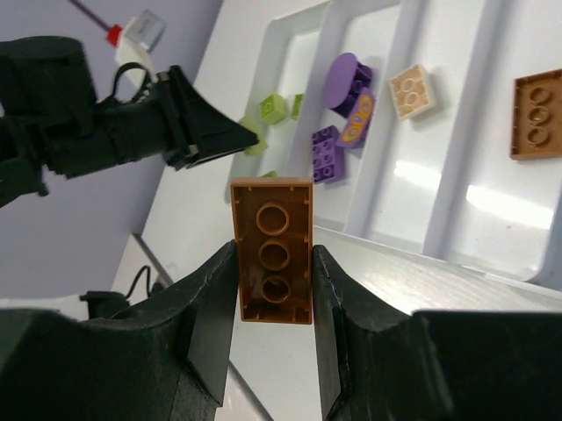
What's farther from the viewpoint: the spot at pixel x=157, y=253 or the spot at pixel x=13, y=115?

The spot at pixel x=157, y=253.

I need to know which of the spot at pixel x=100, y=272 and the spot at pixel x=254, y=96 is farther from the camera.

The spot at pixel x=100, y=272.

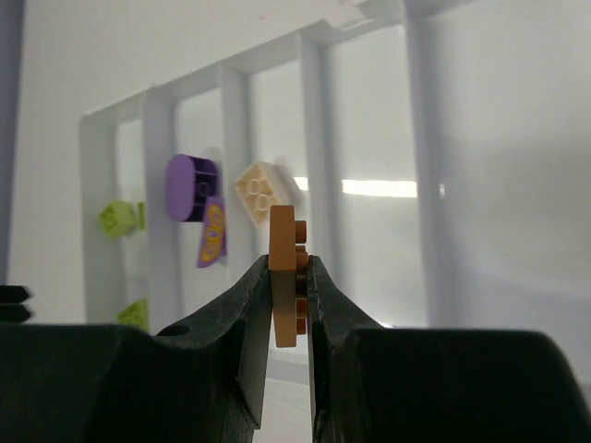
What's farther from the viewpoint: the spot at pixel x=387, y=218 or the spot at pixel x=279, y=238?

The spot at pixel x=387, y=218.

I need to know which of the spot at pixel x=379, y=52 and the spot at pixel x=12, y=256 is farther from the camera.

The spot at pixel x=12, y=256.

